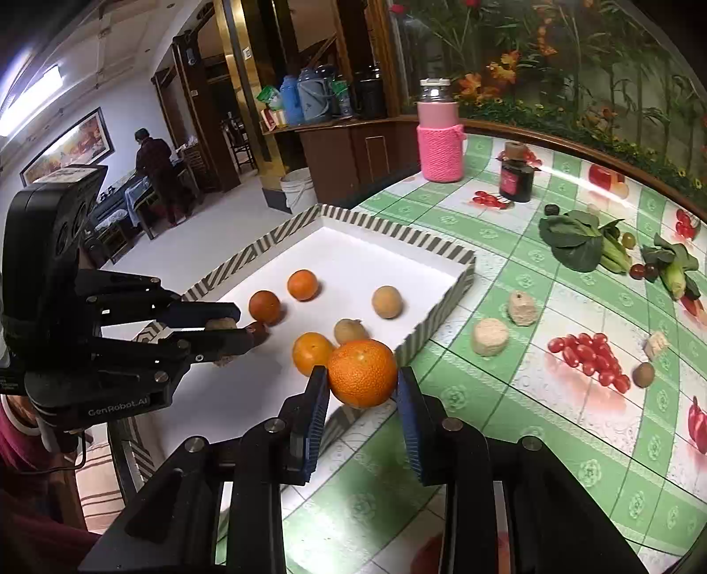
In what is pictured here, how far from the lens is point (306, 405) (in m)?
0.09

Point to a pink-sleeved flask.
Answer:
(441, 141)

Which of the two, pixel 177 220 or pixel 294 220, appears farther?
pixel 177 220

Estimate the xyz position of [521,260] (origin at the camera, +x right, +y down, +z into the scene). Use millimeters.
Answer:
(180, -49, 264)

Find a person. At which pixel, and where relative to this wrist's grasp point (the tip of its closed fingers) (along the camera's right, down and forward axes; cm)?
(155, 172), offset (-242.1, -158.7, 211.7)

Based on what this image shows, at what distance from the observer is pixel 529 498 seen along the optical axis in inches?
1.79

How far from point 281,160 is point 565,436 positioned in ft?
7.29

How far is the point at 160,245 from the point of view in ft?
8.04

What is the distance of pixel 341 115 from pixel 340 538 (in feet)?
5.66

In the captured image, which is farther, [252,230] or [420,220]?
[252,230]

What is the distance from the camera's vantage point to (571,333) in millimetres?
190

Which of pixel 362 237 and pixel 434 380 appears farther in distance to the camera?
pixel 362 237

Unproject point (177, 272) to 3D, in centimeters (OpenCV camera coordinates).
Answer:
(-154.1, -26.9, 190.7)

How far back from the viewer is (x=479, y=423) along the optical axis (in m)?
0.16

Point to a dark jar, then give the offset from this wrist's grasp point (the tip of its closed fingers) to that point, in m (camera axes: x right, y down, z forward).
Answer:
[516,179], offset (0.236, -0.227, 0.204)

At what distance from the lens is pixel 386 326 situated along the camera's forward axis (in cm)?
23.0

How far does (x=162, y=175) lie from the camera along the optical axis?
235.6 cm

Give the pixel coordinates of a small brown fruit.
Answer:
(643, 374)

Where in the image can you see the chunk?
(221, 325)

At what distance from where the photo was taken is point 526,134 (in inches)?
31.80

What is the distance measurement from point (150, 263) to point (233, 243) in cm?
114.5

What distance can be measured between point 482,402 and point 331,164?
62.38 inches
